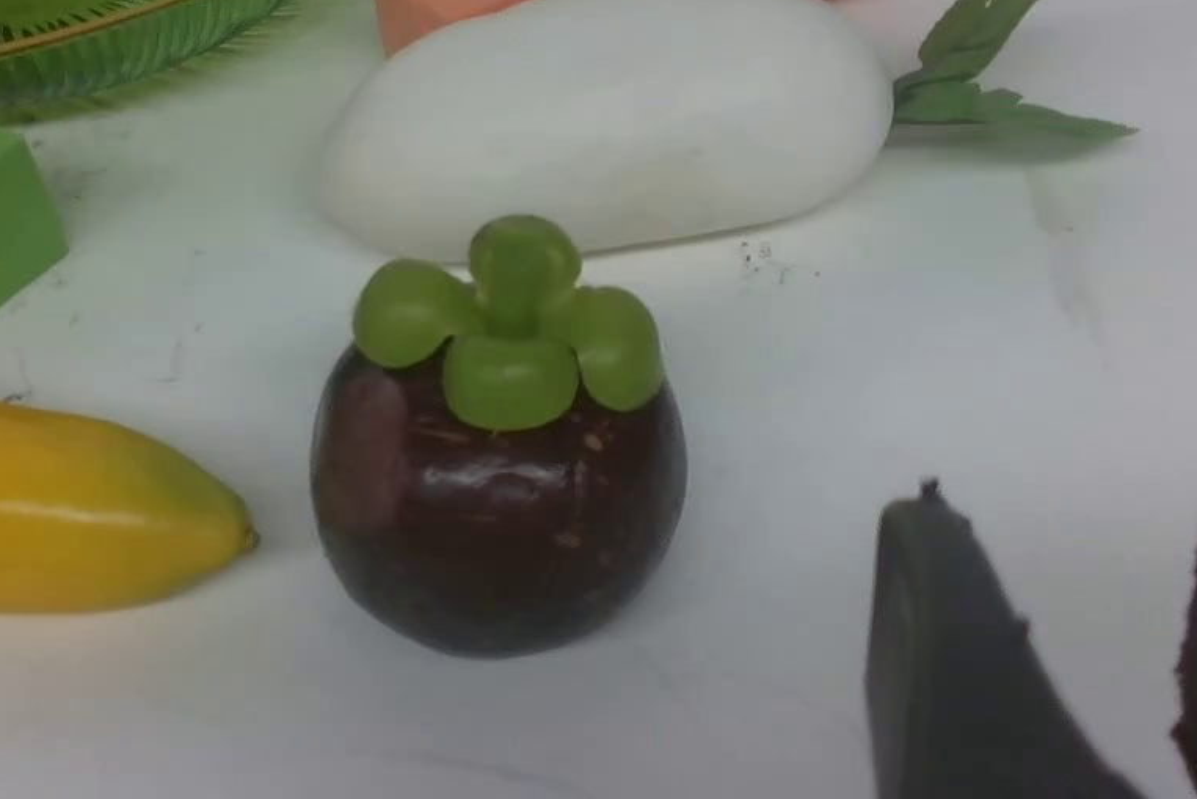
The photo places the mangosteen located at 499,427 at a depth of 22 centimeters.
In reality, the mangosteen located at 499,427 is 6 centimeters wide.
